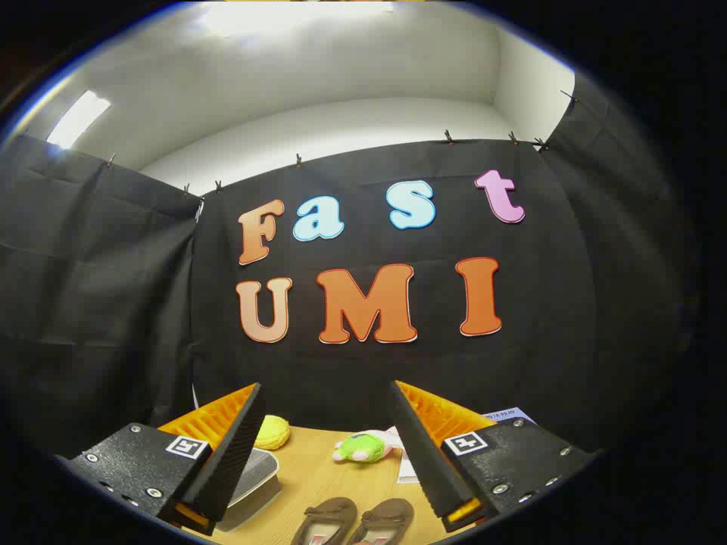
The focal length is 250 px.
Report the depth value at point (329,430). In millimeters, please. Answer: 756 mm
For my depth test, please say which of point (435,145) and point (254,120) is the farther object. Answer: point (254,120)
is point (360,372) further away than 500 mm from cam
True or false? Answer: true
